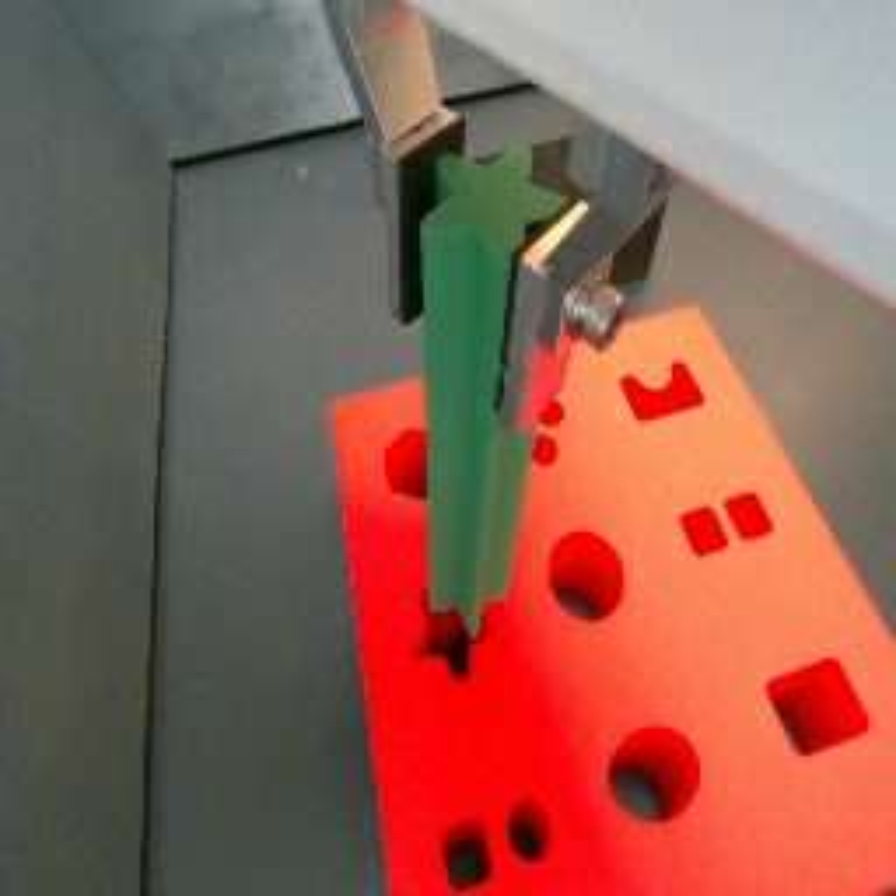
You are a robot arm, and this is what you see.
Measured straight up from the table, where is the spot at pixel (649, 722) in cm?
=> 5.0 cm
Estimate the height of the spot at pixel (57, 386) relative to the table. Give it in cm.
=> 5.2 cm
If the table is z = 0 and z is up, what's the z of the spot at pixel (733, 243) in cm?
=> 0.0 cm
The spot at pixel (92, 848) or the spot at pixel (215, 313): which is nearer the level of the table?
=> the spot at pixel (215, 313)
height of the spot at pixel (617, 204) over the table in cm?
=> 21.9 cm
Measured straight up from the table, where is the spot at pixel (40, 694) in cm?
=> 4.5 cm
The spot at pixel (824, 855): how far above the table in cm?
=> 5.0 cm
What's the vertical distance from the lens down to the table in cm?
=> 28.2 cm
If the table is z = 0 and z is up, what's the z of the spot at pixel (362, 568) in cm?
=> 5.0 cm
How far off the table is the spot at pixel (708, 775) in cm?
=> 5.0 cm
